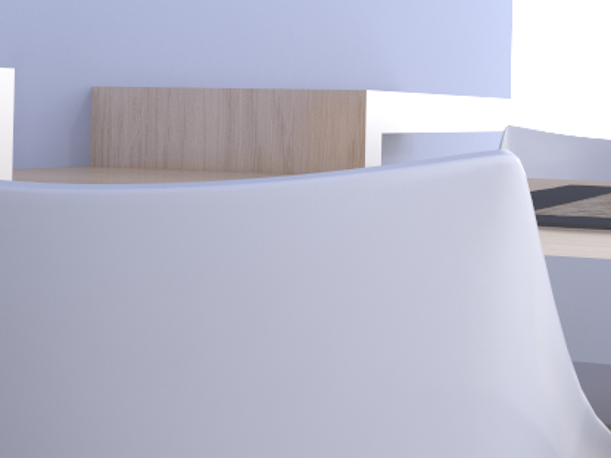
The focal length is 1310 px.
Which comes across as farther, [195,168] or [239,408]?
[195,168]

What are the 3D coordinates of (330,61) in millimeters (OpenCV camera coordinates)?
(53, -361, 2806)

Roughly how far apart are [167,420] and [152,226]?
0.31 ft

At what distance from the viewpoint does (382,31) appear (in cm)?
305

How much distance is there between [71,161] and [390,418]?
145cm

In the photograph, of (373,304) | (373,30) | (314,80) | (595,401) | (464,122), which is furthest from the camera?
(373,30)

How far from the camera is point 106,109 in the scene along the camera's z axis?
2035mm

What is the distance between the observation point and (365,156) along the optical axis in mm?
1853

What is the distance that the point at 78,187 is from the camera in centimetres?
63

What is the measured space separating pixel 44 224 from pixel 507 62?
11.2 feet

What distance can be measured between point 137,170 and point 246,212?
134 centimetres

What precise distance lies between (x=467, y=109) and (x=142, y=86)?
1.81 ft

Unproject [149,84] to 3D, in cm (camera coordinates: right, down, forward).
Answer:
(-26, -24, 219)

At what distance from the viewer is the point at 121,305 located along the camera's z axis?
634 millimetres

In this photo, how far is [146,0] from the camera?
2.16 metres

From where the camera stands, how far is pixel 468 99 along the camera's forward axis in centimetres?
224

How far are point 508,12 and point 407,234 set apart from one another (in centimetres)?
344

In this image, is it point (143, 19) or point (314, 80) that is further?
point (314, 80)

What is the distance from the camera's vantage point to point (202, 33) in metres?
2.32

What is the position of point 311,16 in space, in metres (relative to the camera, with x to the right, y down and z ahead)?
(0.01, -0.44, 2.71)

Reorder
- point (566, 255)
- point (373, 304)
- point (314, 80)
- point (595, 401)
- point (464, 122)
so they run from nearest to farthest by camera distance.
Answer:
point (373, 304) < point (566, 255) < point (595, 401) < point (464, 122) < point (314, 80)

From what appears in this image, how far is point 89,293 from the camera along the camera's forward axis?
638 millimetres

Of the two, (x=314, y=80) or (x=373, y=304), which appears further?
(x=314, y=80)
